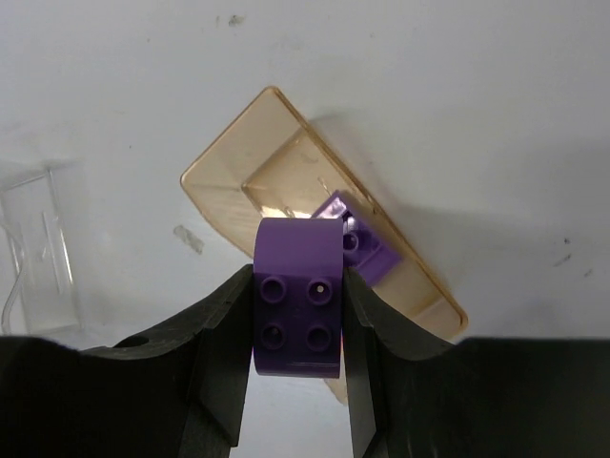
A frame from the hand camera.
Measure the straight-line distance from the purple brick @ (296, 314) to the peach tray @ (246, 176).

167 mm

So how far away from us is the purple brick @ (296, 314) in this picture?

128 mm

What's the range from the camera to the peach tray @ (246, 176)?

275 mm

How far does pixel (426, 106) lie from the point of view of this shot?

238 mm

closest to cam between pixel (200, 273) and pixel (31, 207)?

pixel (200, 273)

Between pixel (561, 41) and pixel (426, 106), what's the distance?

81 mm

